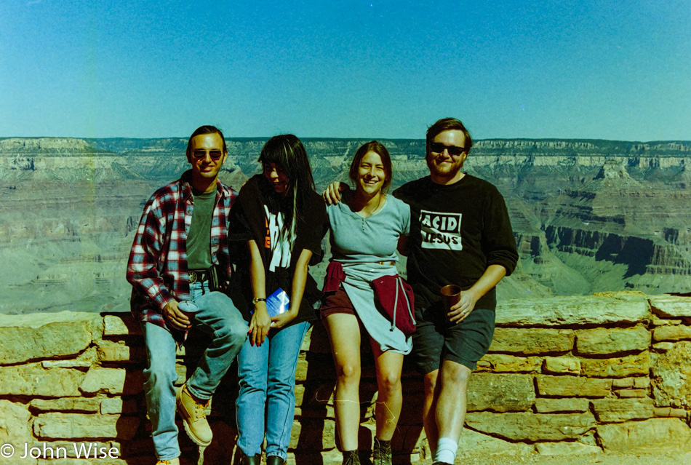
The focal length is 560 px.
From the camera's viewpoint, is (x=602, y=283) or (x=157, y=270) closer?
(x=157, y=270)

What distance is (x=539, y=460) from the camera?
3.48m

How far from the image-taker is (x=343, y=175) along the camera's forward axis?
11.1 feet

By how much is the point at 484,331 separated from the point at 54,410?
2.55m

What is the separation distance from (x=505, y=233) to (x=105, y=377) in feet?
8.13

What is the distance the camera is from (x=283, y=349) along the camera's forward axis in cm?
303

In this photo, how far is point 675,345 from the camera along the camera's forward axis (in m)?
3.60

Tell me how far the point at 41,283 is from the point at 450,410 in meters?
82.2

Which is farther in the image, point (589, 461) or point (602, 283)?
point (602, 283)

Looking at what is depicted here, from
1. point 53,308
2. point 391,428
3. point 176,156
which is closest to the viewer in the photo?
point 391,428

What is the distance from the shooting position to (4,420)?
3330 millimetres

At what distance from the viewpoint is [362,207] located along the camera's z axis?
10.7ft

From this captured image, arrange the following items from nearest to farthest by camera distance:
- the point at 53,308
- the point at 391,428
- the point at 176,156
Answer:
the point at 391,428
the point at 53,308
the point at 176,156

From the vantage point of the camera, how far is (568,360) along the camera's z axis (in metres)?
3.52

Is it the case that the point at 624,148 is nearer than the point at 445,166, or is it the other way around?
the point at 445,166

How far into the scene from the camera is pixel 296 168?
10.3 feet

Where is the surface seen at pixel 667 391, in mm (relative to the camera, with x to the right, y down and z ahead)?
(2062, 1021, 3607)

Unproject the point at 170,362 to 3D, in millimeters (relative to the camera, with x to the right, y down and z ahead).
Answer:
(-925, 689, 2979)

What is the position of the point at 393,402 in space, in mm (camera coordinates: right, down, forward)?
(253, 898, 2984)

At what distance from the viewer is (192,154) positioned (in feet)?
10.4

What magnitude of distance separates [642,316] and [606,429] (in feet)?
2.46

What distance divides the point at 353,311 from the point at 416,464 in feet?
3.63

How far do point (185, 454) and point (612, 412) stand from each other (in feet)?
8.73
